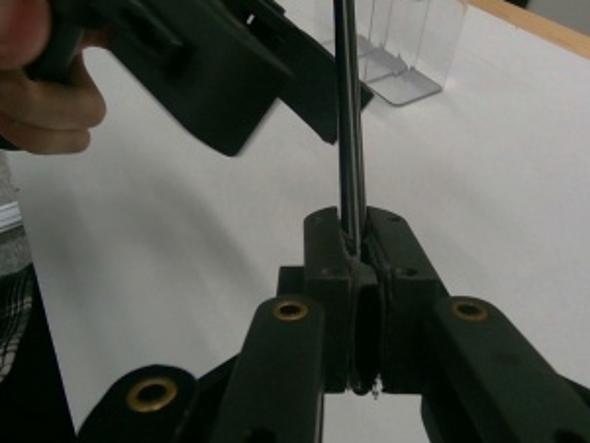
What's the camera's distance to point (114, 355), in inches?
8.2 in.
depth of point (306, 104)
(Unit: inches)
The depth is 6.2 in.
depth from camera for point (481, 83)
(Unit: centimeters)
37.6 cm, roughly.
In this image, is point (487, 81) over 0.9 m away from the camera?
no
